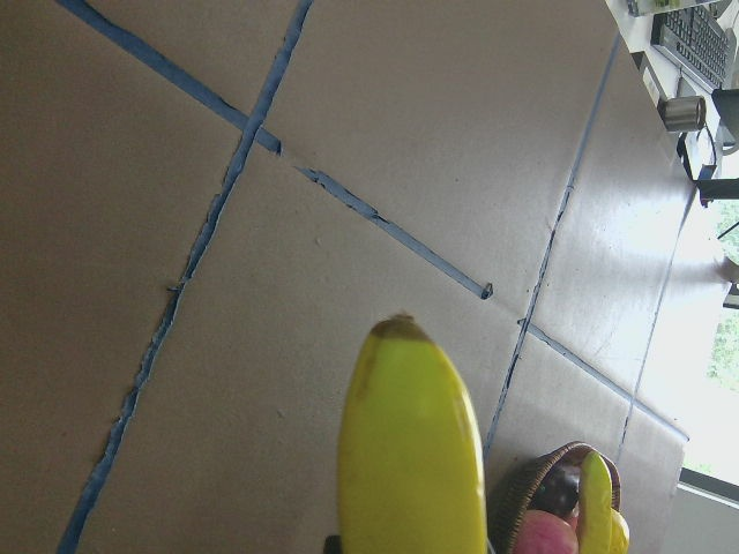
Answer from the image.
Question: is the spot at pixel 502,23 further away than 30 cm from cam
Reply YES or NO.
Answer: YES.

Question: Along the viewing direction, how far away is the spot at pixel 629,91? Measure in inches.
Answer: 27.2 in.

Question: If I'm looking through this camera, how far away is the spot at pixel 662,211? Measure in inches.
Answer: 32.1 in.

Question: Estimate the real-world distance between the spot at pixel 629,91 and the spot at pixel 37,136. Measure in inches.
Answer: 26.8 in.

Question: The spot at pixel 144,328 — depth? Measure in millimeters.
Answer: 302 mm.

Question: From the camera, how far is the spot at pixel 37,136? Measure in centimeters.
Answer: 25.7 cm.

